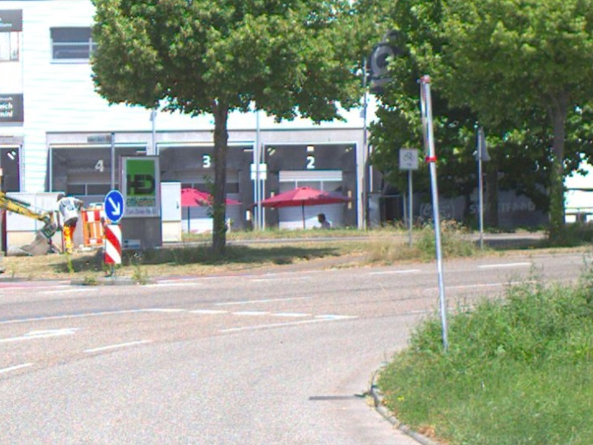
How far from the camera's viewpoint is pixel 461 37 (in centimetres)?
7365

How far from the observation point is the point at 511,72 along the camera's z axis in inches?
2540

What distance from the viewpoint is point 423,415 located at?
20799 mm

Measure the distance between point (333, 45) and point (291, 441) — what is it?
4281cm

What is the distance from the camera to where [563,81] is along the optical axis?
64.8 m

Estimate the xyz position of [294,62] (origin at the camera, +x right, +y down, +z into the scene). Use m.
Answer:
(-0.04, -3.47, 62.11)

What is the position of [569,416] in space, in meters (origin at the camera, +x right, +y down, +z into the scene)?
(1.72, 1.22, 18.03)

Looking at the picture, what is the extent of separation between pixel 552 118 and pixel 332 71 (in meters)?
10.2

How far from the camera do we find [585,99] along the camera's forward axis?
213ft

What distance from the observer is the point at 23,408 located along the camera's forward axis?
2293 cm

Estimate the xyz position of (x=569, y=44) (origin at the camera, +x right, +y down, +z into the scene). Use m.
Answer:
(5.95, -3.87, 62.64)

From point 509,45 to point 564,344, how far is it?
4087 centimetres

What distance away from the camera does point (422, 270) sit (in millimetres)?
56591

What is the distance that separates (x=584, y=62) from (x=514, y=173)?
45.2 feet

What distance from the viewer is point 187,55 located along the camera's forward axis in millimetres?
62117

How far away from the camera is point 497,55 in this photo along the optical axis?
64.2 meters
